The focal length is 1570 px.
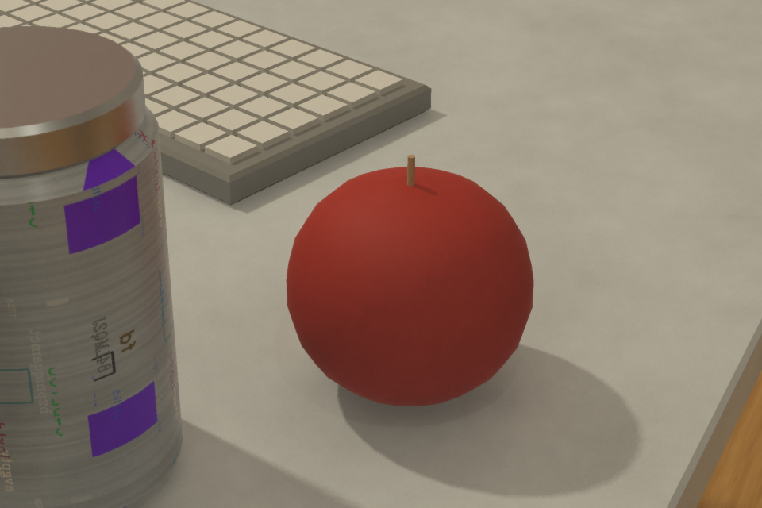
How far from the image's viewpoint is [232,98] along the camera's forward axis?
71.8 centimetres

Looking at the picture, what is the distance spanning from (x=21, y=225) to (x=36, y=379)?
50 millimetres

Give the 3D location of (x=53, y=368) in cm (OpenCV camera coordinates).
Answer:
(-9.3, 3.3, 44.7)

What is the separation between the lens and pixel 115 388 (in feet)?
1.513

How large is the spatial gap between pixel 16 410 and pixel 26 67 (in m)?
0.098

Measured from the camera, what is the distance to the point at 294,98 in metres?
0.718

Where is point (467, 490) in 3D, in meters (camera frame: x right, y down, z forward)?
(0.028, 0.075, 0.499)

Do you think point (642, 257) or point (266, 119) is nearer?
point (642, 257)

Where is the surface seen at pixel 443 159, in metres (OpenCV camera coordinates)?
(0.028, -0.042, 0.702)

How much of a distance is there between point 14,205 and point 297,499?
5.43 inches

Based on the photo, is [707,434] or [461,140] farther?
[461,140]

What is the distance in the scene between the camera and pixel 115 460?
1.550 feet

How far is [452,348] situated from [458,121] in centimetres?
25.6

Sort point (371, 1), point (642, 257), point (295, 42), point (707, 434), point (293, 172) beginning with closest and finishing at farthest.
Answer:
point (707, 434) → point (642, 257) → point (293, 172) → point (295, 42) → point (371, 1)

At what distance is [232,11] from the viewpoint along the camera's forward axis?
85.8cm

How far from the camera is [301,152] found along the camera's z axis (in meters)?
0.684

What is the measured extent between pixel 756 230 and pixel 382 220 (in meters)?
0.212

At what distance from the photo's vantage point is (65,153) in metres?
0.421

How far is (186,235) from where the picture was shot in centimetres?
64.2

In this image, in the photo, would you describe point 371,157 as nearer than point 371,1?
Yes

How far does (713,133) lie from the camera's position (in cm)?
72.5

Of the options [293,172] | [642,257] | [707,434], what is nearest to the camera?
[707,434]

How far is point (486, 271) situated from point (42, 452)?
14.8 centimetres
